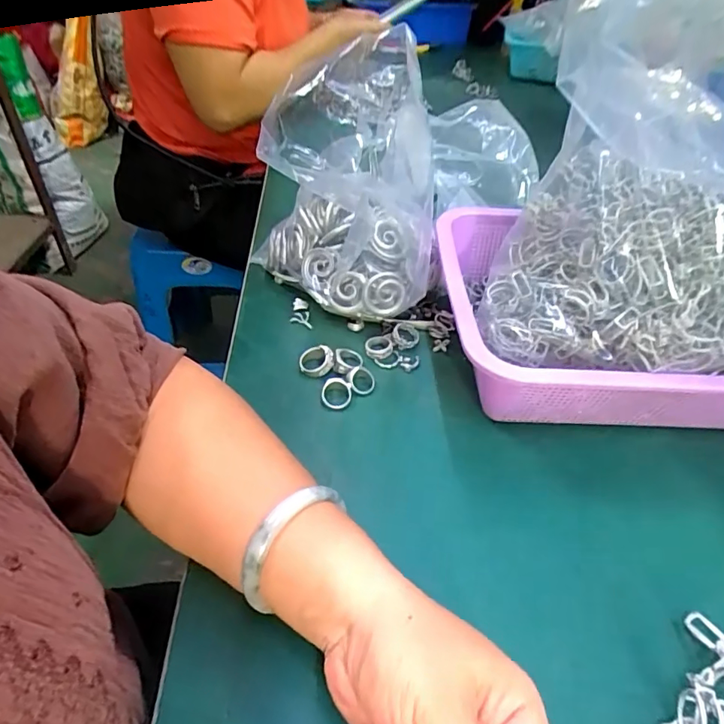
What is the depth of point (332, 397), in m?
0.387
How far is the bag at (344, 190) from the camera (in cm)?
42.5
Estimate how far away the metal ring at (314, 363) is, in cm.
41.4
